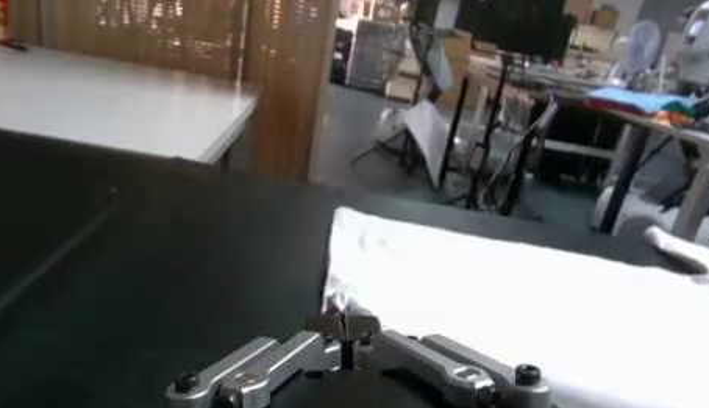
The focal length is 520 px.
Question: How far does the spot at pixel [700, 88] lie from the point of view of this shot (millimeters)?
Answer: 2595 mm

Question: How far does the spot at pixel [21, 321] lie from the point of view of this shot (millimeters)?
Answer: 279 mm

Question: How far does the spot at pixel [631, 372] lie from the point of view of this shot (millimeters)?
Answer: 338 mm

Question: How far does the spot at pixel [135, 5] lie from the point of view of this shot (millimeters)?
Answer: 1159 mm

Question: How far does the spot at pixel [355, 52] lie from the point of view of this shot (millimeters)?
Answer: 6189 mm

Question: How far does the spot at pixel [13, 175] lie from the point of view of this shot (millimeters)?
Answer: 449 mm

